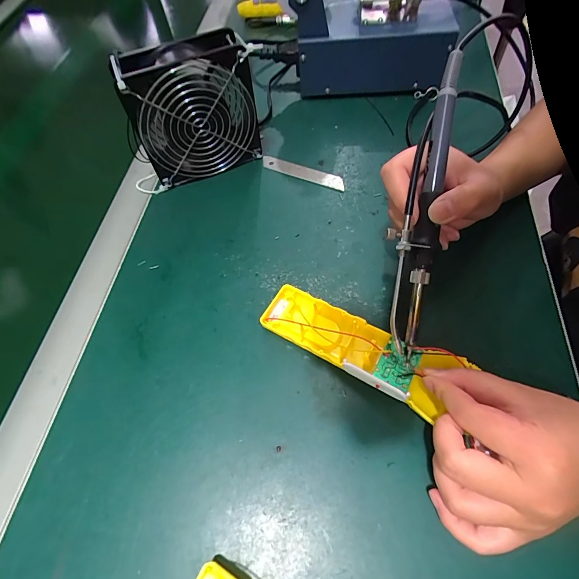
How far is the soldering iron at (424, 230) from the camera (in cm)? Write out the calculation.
Edge pixels: (449, 55), (410, 357)
Physical size across the line of sight ≈ 21.2 cm
Size in pixels = √((449 - 410)² + (357 - 55)²) = 305 px
Focal length ≈ 350 px
Depth = focal length · physical size / size in pixels = 350 · 21.2 / 305 = 24.3 cm
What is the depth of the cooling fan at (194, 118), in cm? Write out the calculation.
Edge pixels: (174, 41), (207, 178)
Physical size across the line of sight ≈ 14.5 cm
Size in pixels = √((207 - 174)² + (178 - 41)²) = 141 px
Depth = focal length · physical size / size in pixels = 350 · 14.5 / 141 = 36.0 cm
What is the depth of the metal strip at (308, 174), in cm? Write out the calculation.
Edge pixels: (262, 160), (344, 185)
Physical size across the line of sight ≈ 9.7 cm
Size in pixels = √((344 - 262)² + (185 - 160)²) = 86 px
Depth = focal length · physical size / size in pixels = 350 · 9.7 / 86 = 39.5 cm
